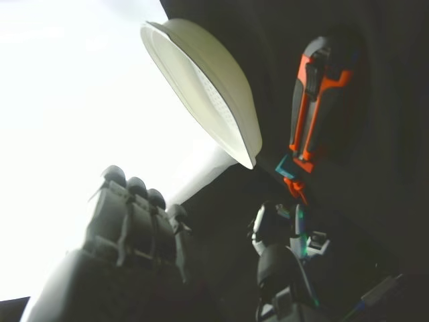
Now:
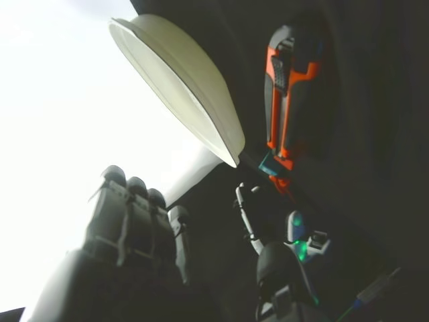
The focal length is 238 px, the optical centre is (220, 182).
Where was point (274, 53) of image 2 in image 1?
[309, 60]
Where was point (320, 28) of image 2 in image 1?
[355, 39]
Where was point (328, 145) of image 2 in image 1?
[350, 150]
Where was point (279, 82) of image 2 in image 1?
[310, 87]
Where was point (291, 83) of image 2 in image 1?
[322, 89]
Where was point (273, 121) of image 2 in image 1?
[298, 125]
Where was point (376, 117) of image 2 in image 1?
[402, 123]
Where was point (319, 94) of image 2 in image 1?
[347, 101]
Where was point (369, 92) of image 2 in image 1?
[398, 100]
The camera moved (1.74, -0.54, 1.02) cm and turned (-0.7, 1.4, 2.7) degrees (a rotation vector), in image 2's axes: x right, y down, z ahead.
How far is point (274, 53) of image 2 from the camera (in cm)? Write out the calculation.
Same point in image 1: (309, 60)
Lens distortion: too large to triangulate
Depth by eye ≈ 13.7 cm
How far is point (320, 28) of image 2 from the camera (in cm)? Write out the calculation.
Same point in image 1: (355, 39)
Lens distortion: too large to triangulate
Depth by eye ≈ 11.6 cm
